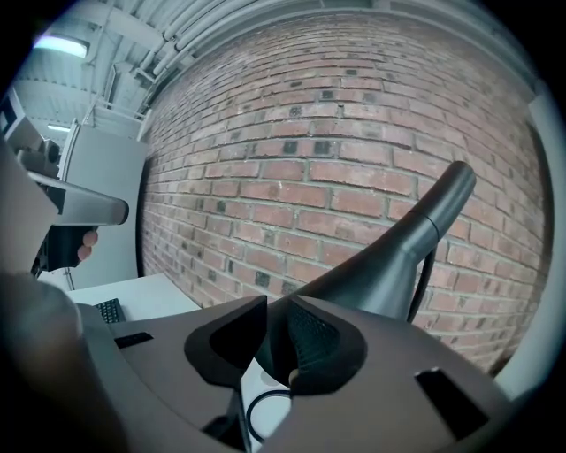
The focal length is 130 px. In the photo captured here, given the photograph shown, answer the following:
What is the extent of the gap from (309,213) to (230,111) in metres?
0.48

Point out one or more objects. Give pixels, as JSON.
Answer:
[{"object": "thin black cord", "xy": [424, 276]}]

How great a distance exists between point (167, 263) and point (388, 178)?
35.43 inches

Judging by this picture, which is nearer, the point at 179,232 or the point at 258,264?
the point at 258,264

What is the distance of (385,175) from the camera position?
0.23m

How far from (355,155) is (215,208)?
412 mm

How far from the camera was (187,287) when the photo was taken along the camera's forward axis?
0.47 m

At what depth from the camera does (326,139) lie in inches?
10.74

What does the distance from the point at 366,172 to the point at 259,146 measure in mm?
282

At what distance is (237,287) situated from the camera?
36.8 centimetres

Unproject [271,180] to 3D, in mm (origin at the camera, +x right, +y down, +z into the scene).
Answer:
(-31, -119, 325)

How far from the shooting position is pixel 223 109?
1.278ft

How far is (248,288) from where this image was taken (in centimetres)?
35.4

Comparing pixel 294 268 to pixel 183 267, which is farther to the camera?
pixel 183 267

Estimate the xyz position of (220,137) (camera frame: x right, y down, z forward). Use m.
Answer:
(-0.219, -0.317, 0.389)

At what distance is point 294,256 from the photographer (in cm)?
30.7

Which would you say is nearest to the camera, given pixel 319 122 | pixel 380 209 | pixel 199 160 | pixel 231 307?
pixel 231 307

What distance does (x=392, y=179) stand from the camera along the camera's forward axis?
0.745ft
